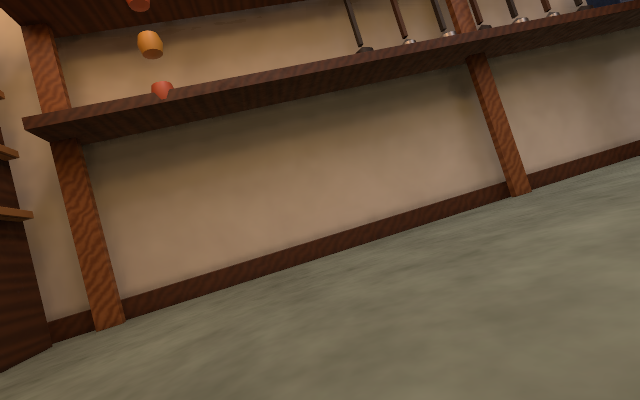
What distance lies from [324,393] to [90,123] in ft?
4.829

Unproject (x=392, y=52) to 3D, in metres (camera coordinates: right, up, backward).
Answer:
(0.336, 0.683, -1.609)

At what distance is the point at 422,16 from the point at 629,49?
1.467 metres

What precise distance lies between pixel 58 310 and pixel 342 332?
1.547m

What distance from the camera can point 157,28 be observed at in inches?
67.64

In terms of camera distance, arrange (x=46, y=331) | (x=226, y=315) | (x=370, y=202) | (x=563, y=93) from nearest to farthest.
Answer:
(x=226, y=315), (x=46, y=331), (x=370, y=202), (x=563, y=93)

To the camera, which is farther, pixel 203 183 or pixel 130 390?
pixel 203 183

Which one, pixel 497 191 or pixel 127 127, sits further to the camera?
pixel 497 191

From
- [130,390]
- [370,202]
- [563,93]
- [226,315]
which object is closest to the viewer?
[130,390]

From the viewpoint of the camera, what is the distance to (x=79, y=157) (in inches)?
57.12

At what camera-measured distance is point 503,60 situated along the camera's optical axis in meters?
2.084

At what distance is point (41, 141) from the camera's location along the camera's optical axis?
1.558 m

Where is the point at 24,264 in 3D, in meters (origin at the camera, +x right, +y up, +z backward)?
(-1.115, -0.243, -1.311)

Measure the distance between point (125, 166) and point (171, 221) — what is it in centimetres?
33.1

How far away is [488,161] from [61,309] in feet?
7.336

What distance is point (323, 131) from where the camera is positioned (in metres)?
1.815

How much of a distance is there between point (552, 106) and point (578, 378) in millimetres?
2336

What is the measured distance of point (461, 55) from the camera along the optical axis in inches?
72.71

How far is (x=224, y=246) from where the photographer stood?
1650 millimetres

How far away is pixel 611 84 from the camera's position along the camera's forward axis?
2218 mm

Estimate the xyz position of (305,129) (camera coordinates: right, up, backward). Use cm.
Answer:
(-7.5, 36.5, -179.8)

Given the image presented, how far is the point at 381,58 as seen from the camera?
159.5 centimetres

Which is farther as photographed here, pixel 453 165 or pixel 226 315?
pixel 453 165
